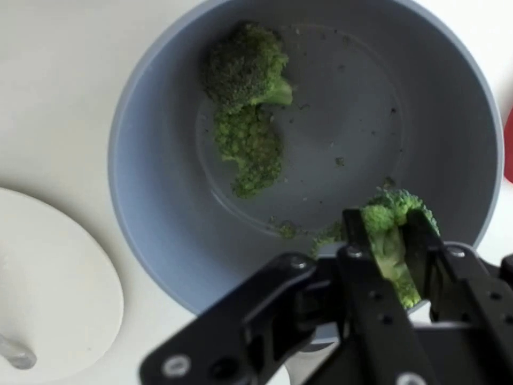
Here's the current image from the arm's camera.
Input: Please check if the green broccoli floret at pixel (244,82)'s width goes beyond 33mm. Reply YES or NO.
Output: YES
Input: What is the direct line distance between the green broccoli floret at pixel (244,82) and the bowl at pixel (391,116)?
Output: 123mm
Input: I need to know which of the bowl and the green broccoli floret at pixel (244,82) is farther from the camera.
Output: the bowl
